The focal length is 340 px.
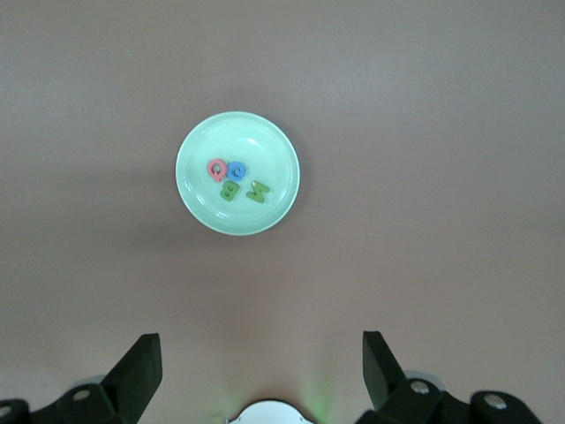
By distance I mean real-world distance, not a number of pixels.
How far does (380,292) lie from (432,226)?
150mm

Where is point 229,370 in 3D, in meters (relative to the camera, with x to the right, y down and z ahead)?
(-0.107, 0.310, 0.671)

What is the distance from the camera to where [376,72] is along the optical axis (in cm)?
52.6

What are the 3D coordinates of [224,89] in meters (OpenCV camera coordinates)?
(-0.094, -0.195, 0.536)

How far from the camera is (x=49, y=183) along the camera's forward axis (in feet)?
1.90

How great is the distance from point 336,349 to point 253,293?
0.20 meters

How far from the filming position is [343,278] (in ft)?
2.02

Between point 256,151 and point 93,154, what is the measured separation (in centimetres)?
27.3

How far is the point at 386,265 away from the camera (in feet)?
2.00

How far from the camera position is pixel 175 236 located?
600mm

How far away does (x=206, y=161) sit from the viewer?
55.8 centimetres

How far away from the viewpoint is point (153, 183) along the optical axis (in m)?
0.58

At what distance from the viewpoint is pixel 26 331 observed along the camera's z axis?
65.5cm

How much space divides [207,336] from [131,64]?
0.49 meters

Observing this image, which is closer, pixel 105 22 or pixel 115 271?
pixel 105 22

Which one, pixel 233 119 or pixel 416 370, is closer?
pixel 233 119

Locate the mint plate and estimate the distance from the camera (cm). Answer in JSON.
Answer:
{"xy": [199, 146], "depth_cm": 54.8}

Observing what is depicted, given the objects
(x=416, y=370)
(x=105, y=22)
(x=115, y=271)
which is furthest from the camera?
(x=416, y=370)
